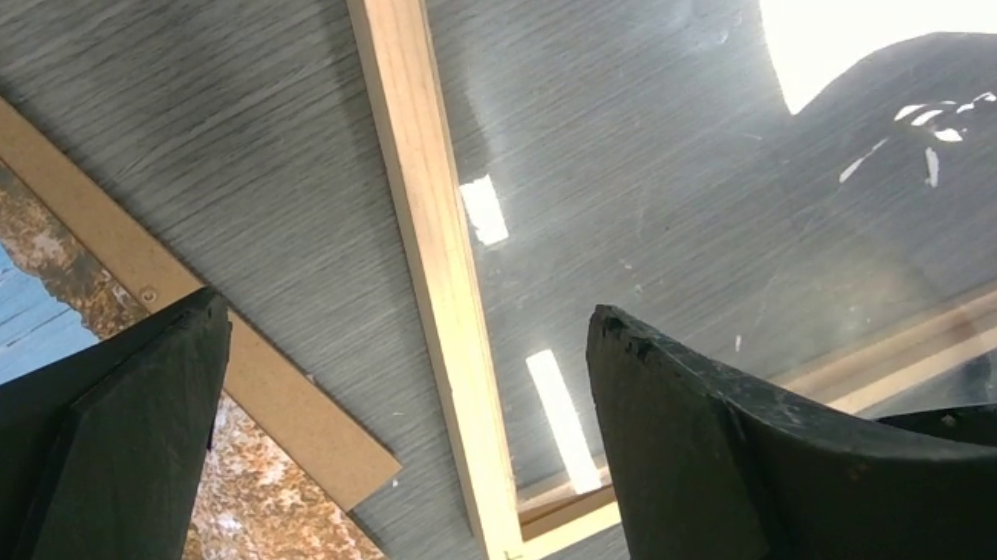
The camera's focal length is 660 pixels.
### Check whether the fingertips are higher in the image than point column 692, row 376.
yes

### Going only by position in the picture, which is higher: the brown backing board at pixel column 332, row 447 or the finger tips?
the finger tips

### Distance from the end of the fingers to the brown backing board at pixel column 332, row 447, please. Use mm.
105

